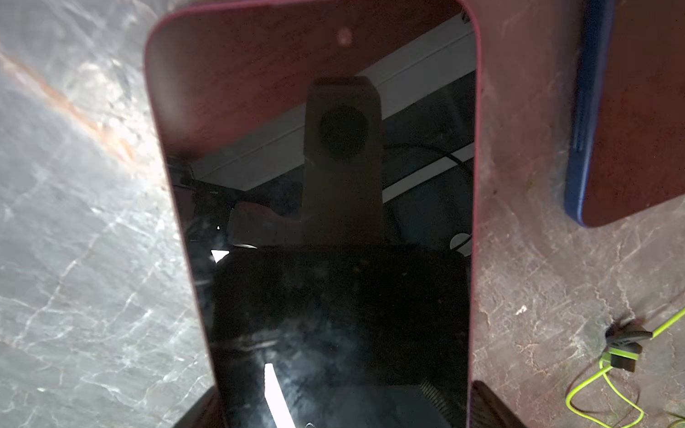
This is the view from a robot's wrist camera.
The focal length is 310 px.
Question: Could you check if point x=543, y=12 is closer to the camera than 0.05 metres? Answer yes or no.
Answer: No

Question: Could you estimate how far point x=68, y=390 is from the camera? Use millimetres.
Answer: 121 millimetres

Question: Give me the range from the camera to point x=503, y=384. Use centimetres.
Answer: 17.8 centimetres

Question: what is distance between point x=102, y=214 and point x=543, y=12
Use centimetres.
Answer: 13.0 centimetres

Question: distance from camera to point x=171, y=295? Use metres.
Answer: 0.106 metres

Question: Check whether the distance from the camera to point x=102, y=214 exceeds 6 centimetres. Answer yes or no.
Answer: Yes

